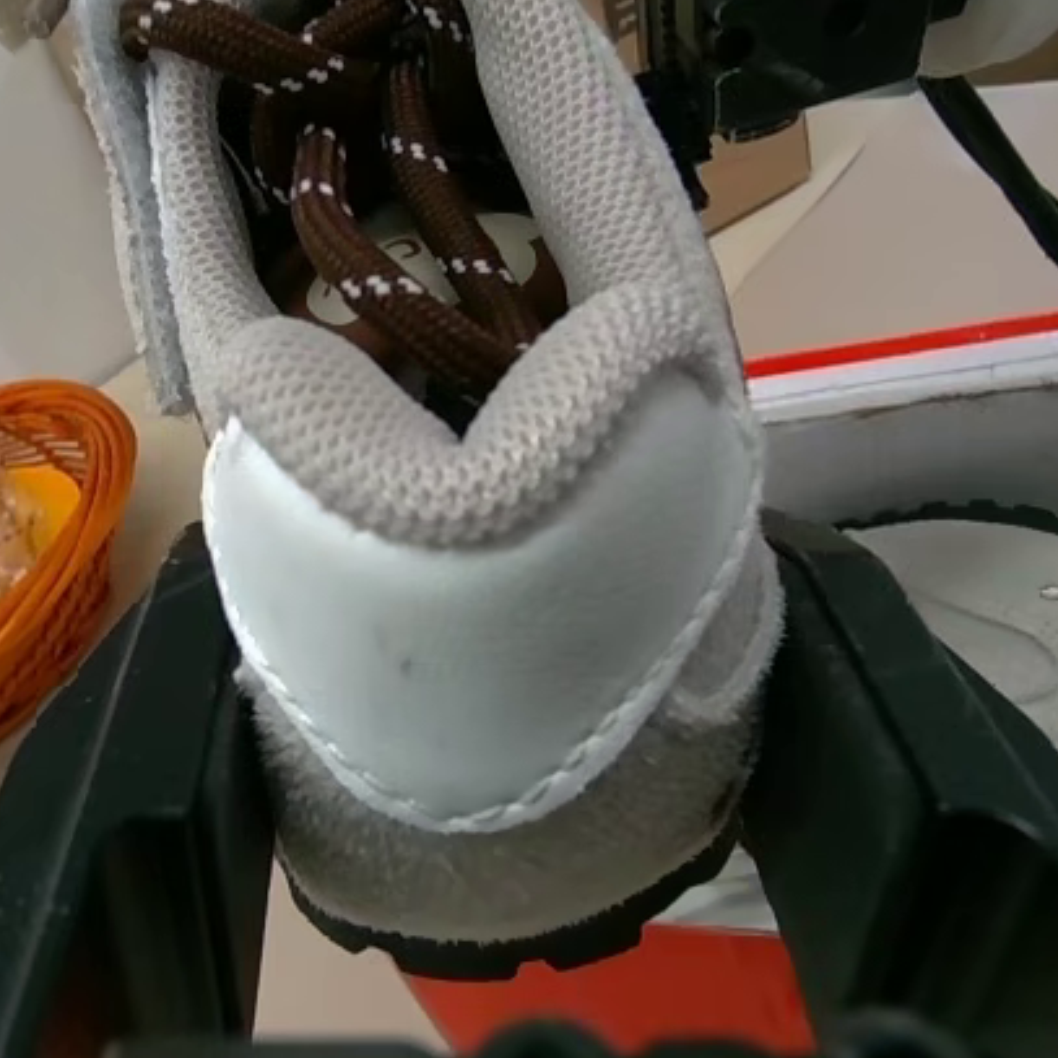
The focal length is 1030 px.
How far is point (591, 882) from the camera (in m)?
0.070
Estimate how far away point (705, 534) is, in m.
0.062
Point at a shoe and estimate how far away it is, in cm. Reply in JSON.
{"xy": [495, 567], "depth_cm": 5.7}
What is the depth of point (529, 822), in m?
0.065
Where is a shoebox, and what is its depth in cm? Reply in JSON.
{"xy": [1048, 412], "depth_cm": 25.8}
